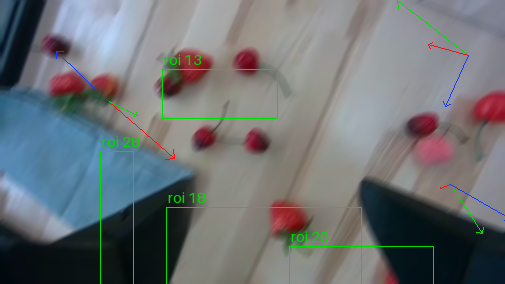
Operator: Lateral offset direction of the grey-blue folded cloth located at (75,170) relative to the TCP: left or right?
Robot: Left.
